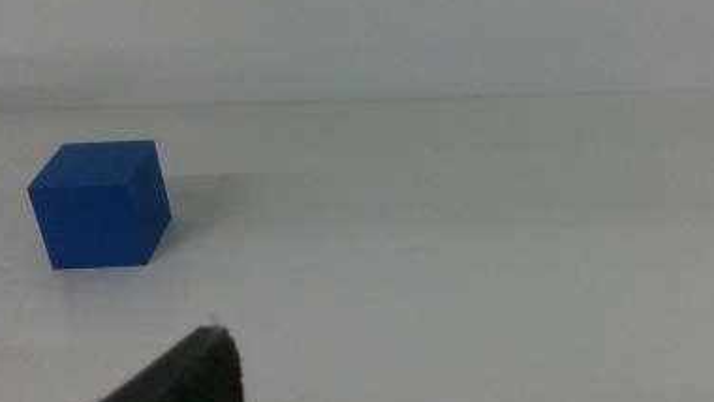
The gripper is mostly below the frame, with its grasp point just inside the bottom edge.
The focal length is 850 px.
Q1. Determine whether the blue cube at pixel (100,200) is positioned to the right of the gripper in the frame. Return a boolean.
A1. false

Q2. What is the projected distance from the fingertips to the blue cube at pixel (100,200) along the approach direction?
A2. 11.7 in

